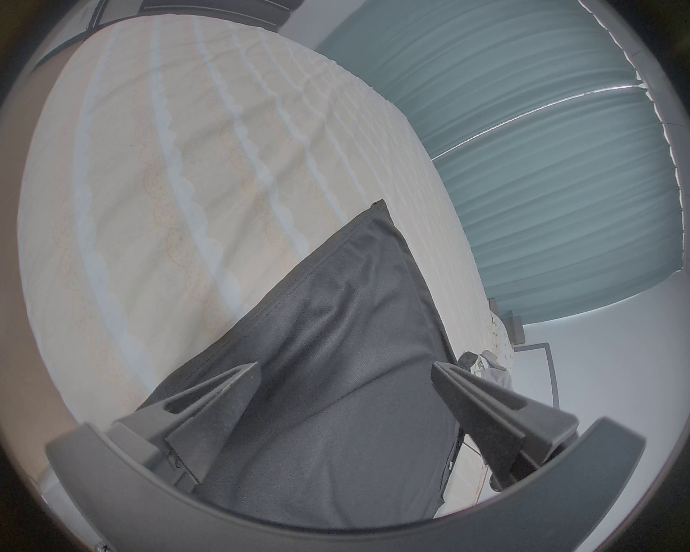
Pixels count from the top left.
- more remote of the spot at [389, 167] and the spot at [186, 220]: the spot at [389, 167]
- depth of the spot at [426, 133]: 114.2 centimeters
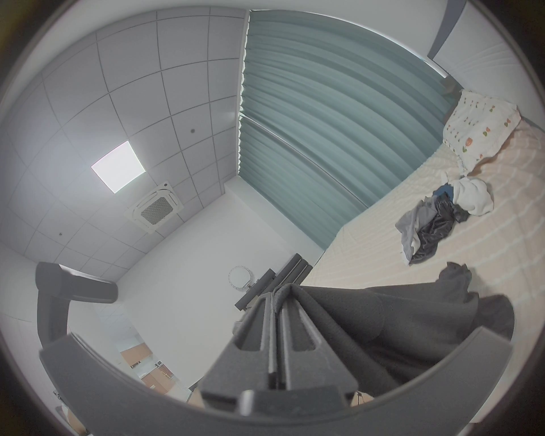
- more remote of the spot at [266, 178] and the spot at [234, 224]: the spot at [234, 224]
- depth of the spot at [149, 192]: 197.0 centimeters
